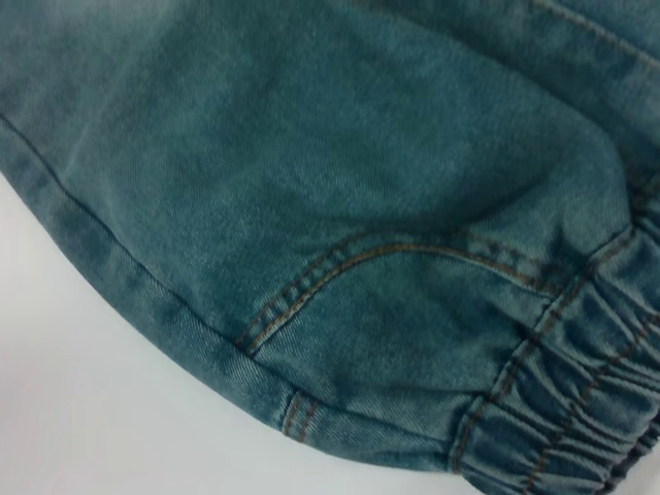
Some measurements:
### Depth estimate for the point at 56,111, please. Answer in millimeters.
Roughly 265 mm from the viewpoint.

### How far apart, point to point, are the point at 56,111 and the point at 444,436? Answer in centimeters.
roughly 20.3 cm

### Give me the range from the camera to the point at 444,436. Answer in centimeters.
About 20.5 cm from the camera.

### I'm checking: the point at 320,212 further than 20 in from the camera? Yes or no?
No.

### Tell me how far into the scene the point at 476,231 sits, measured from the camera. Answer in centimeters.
20.4 cm.

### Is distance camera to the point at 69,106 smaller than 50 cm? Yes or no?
Yes.

